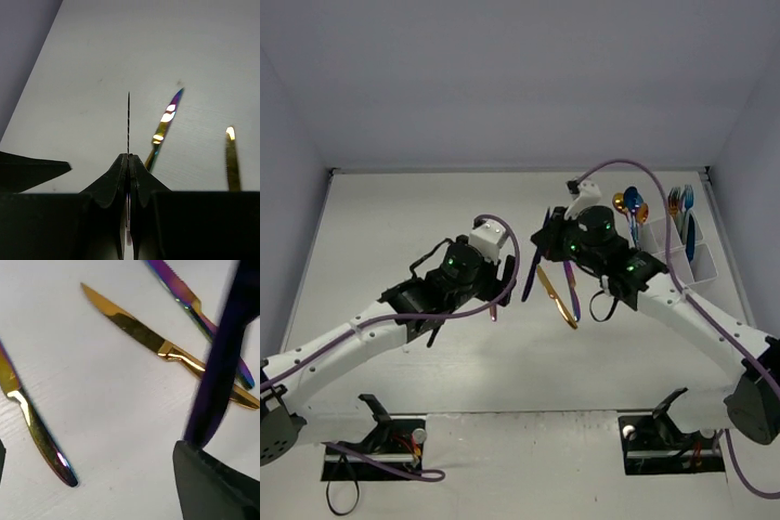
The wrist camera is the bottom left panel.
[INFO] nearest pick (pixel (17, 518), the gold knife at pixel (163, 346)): pixel (17, 518)
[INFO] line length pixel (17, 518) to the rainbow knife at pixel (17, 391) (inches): 4.6
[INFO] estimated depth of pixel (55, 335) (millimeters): 344
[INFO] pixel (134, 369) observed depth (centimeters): 34.8
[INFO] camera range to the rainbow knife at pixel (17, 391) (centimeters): 32.5
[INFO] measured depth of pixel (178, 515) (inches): 12.7
